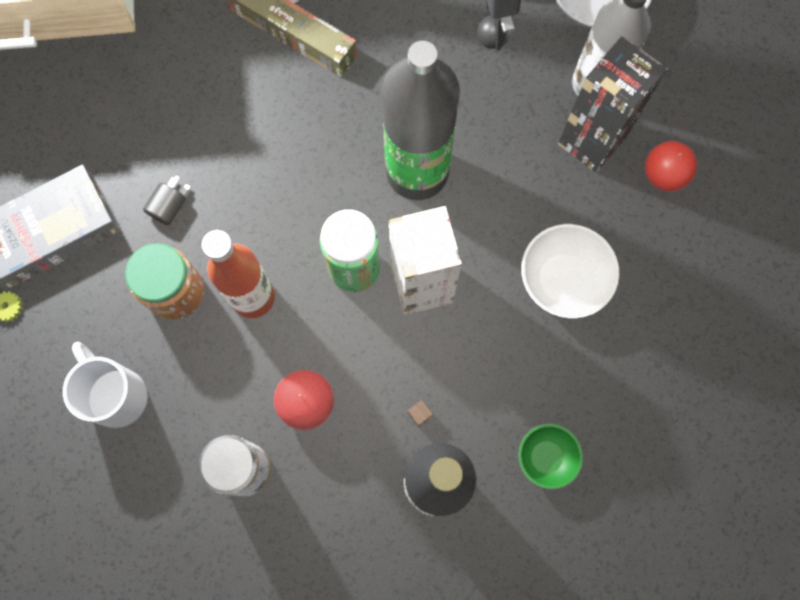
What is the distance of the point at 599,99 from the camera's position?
103.3 cm

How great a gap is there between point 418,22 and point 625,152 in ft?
1.162

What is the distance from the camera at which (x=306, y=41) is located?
3.903ft

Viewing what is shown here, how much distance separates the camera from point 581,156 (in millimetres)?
1178

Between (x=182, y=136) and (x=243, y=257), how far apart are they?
31.3cm

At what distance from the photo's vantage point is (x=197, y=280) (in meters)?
1.106

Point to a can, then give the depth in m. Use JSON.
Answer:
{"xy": [234, 466], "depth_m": 0.971}

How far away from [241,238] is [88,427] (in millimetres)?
317

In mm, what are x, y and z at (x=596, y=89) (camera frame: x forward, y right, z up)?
(1020, 235, 251)

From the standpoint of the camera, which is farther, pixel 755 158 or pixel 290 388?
pixel 755 158

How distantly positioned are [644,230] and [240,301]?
0.552 m

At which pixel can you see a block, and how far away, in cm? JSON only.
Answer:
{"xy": [420, 413], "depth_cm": 108.4}

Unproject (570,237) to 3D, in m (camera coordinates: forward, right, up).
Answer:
(1.141, 0.228, 0.084)

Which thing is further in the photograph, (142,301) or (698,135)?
(698,135)

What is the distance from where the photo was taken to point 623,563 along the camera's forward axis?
1061 millimetres

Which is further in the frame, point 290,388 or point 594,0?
point 594,0

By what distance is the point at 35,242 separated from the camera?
3.682ft

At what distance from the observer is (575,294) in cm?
114.1

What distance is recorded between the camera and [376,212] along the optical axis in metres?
1.175
